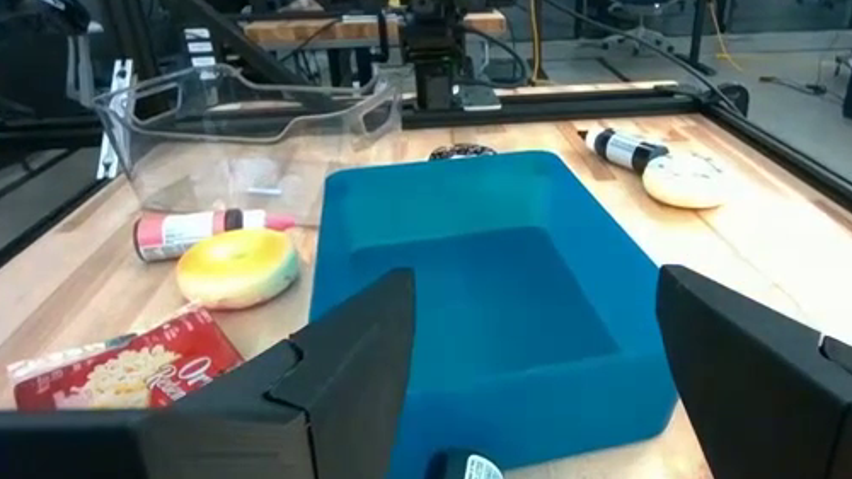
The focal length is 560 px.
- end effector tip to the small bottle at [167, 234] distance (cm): 42.1
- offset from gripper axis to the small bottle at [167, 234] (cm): 27.0 left; 12.1 down
